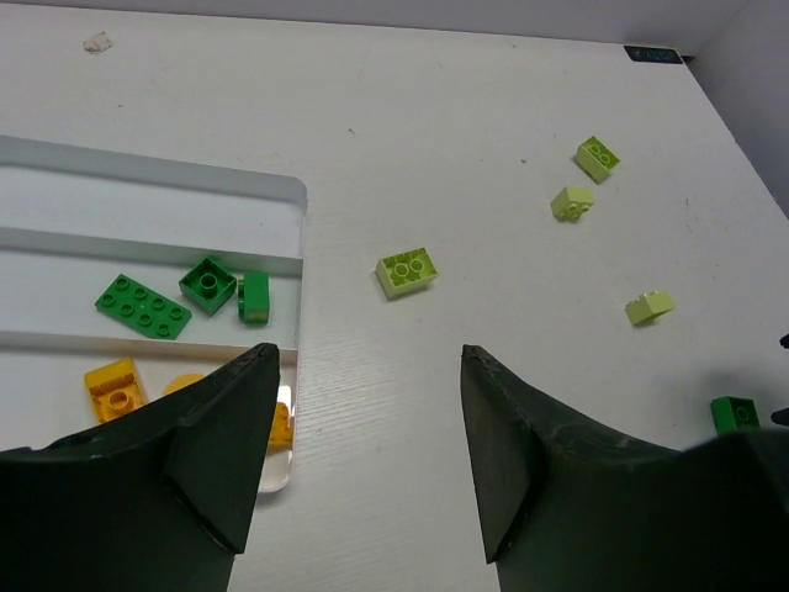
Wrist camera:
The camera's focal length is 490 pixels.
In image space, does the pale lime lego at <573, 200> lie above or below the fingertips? above
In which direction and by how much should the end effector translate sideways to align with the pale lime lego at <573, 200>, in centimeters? 20.7 cm to the right
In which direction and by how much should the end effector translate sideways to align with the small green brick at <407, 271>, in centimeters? 2.4 cm to the right
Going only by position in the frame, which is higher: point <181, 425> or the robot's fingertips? the robot's fingertips
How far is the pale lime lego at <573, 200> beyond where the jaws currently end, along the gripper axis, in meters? 0.334 m
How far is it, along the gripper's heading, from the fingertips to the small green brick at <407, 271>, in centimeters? 21.8 cm
